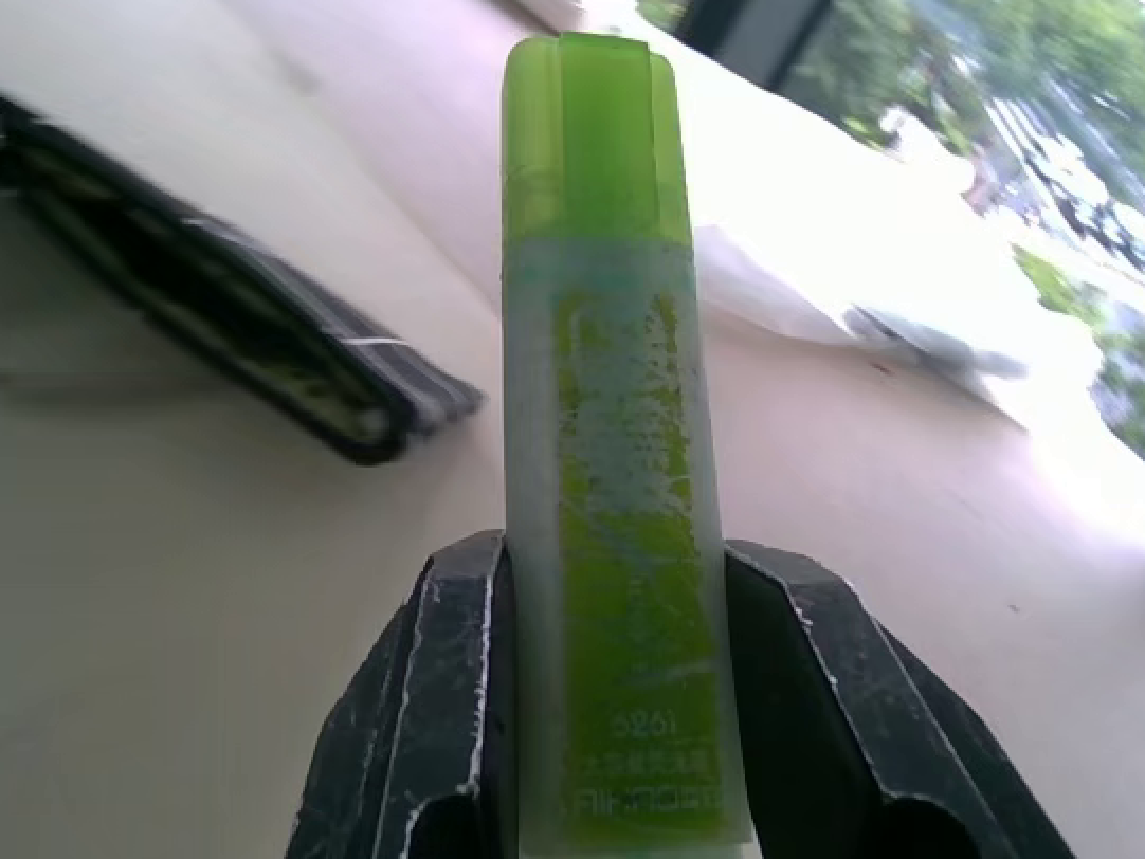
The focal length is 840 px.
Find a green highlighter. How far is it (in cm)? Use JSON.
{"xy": [631, 760], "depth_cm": 8.3}
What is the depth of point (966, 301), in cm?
45.6
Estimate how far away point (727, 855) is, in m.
0.081
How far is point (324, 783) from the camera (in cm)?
6.0
